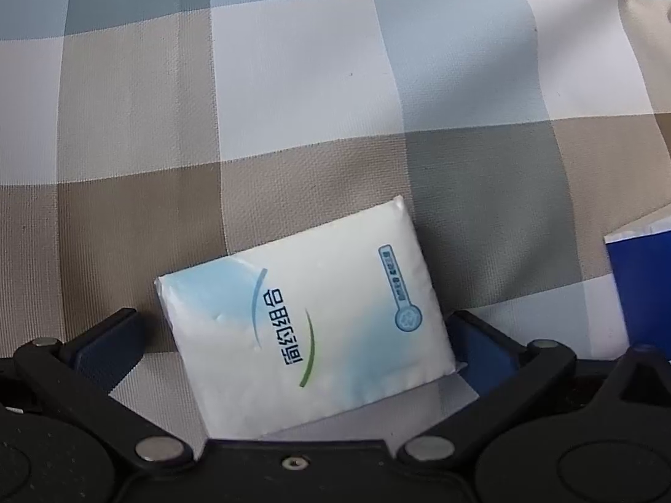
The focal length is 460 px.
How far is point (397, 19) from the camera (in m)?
0.16
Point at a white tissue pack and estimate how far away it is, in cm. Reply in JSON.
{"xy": [324, 320], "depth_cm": 11.5}
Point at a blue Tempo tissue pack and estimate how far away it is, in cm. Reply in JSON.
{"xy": [669, 260], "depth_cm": 10.9}
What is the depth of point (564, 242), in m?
0.15
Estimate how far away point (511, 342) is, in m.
0.10
